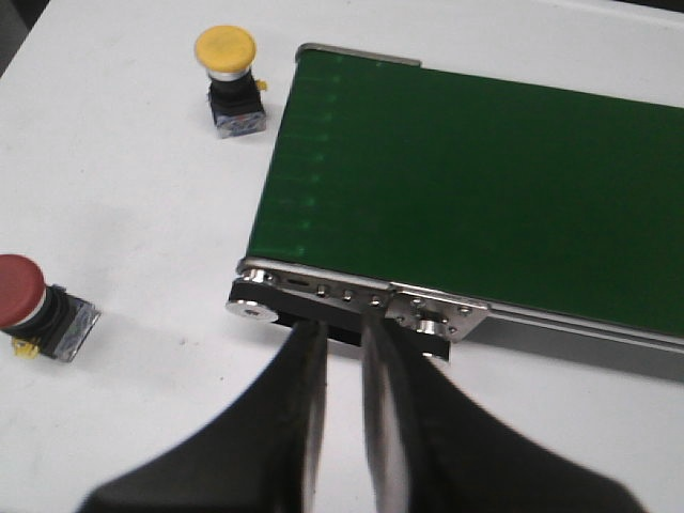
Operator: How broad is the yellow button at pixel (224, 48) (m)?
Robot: 0.037
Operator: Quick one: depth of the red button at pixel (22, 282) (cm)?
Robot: 25.7
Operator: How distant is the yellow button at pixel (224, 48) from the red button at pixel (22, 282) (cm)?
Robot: 17.6
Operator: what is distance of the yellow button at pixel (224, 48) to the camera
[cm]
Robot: 32.9
